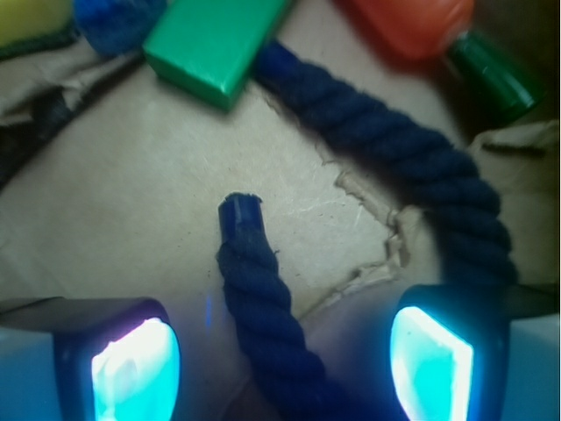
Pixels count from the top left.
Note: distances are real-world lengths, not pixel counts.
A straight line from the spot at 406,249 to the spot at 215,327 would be 65 millimeters long.
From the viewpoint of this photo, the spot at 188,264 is 91 millimeters away.
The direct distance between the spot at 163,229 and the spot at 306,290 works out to 50 millimeters.
